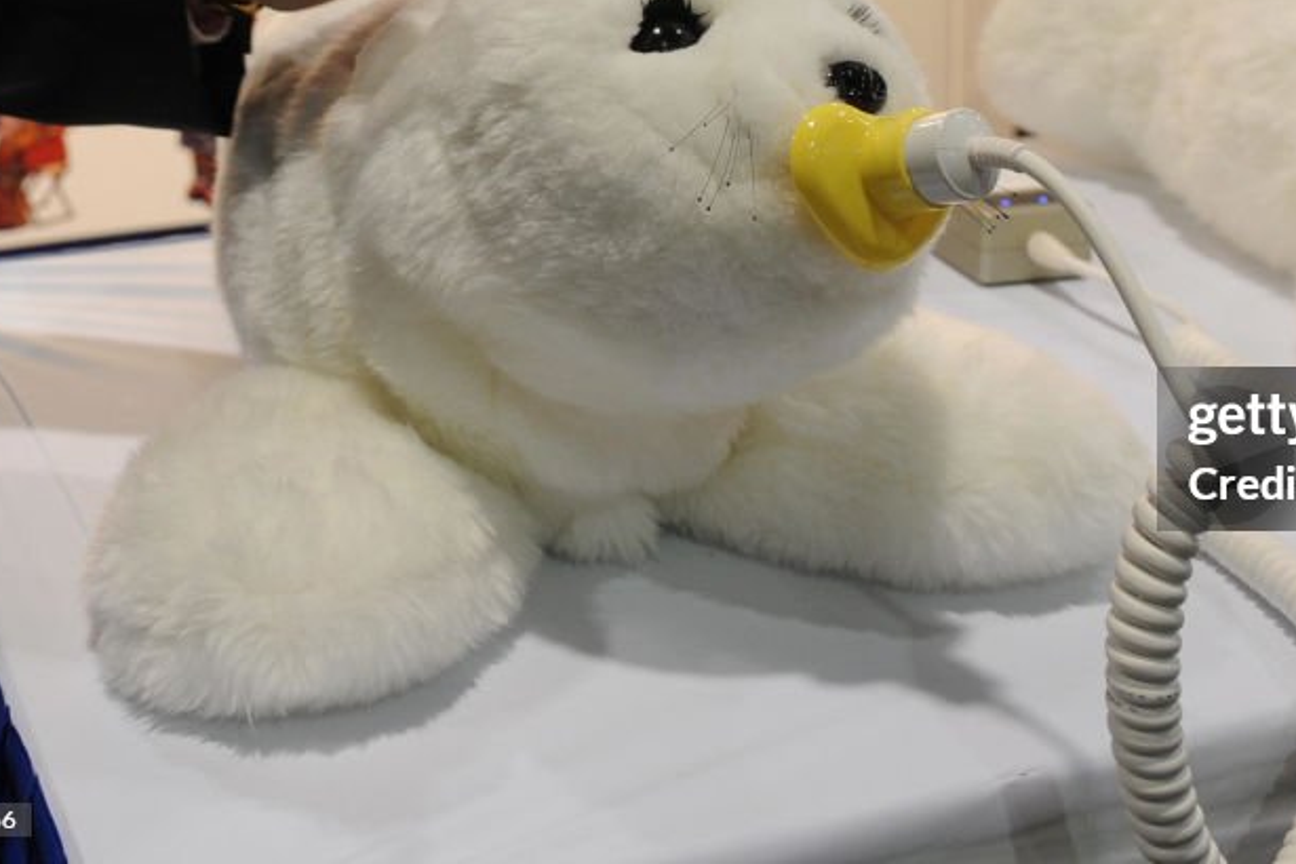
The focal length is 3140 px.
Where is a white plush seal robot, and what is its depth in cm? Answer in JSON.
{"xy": [572, 331], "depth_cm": 105.0}
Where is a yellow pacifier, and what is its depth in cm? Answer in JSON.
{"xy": [875, 175], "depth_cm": 102.3}
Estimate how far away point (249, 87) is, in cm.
121.4
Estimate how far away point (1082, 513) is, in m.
1.137
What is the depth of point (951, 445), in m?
1.148
